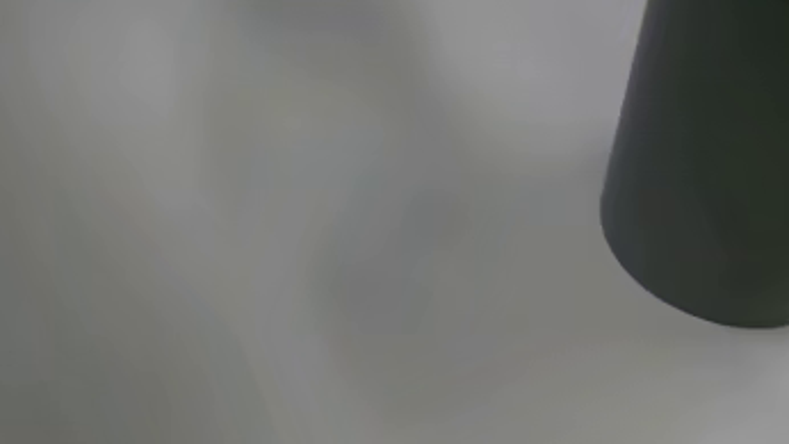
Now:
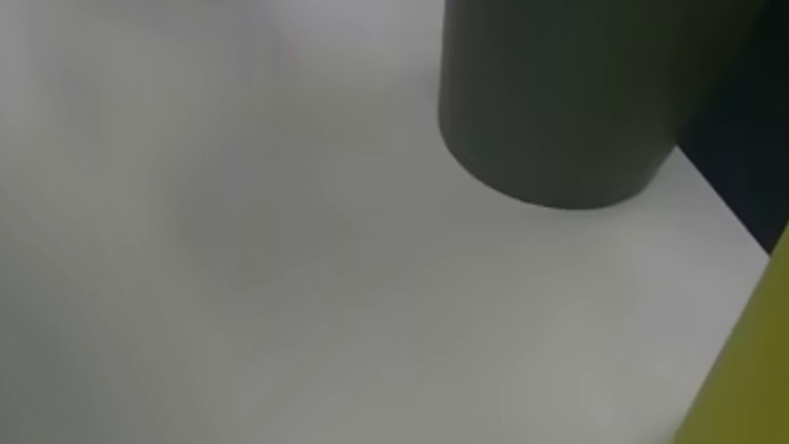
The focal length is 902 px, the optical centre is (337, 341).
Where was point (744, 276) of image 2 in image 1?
out of view
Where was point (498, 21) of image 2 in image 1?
[684, 130]
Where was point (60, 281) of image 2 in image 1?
[195, 347]
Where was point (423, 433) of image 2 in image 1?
out of view
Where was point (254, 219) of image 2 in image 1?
[397, 302]
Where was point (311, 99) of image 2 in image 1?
[469, 176]
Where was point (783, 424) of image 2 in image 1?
out of view
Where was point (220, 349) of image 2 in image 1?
[347, 440]
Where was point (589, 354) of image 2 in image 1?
out of view
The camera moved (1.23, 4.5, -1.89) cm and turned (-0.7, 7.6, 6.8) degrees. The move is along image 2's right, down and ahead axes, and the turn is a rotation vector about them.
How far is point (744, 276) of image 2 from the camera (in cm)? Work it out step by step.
Match in image 1: out of view, so can't triangulate
Depth ≈ 54.8 cm
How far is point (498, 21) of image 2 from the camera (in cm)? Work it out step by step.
Match in image 1: (684, 130)
Lens distortion: small
With the camera's turn undone = (684, 130) rotated by (0.7, -7.6, -6.8) degrees = (527, 95)
Disparity in y = 95 − 21 = 74 px
Pixels from centre = 95 − 341 = -246 px
Depth = (focal length × move down − pixels from centre × move ahead) / disparity = (902 × 4.5 − (-246) × (-1.89)) / 74 = (4059 − 464.94) / 74 = 3594.06 / 74 = 48.6 cm
